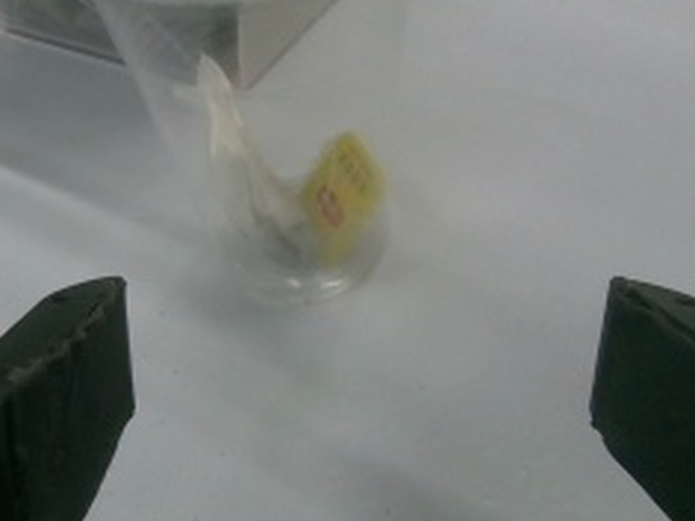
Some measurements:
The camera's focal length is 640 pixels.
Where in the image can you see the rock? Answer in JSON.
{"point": null}
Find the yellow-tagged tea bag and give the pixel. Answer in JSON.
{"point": [328, 201]}
